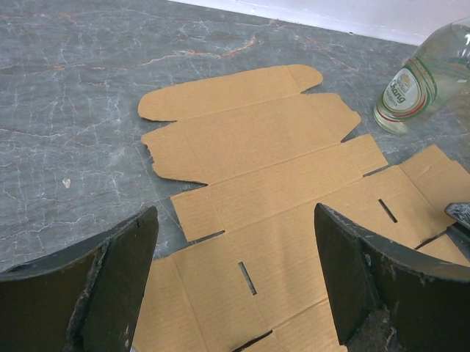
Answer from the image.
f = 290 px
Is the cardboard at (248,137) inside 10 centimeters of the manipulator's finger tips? no
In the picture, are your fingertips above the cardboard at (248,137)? no
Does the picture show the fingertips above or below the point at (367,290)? above
